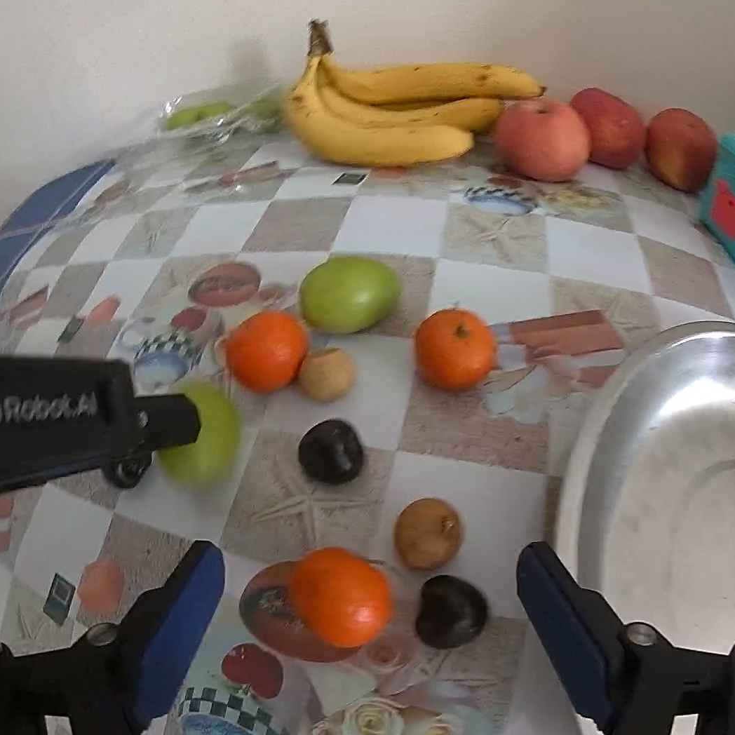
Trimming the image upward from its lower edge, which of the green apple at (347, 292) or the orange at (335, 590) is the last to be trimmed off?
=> the green apple
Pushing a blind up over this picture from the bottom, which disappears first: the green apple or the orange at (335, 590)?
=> the orange
